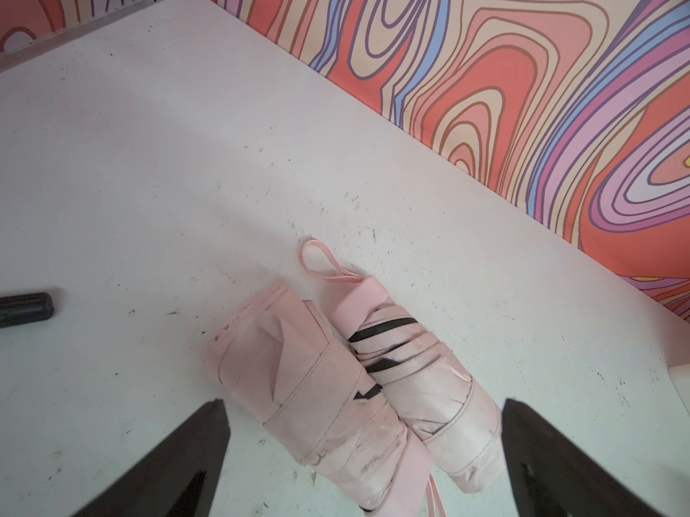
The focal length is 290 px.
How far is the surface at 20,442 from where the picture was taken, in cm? 14.8 cm
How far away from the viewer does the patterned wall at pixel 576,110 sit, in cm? 39.0 cm
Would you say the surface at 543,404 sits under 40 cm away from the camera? yep
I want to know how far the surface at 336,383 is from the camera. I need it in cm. 17.9 cm
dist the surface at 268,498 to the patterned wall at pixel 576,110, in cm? 54.0 cm
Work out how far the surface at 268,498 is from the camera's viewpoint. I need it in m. 0.175 m
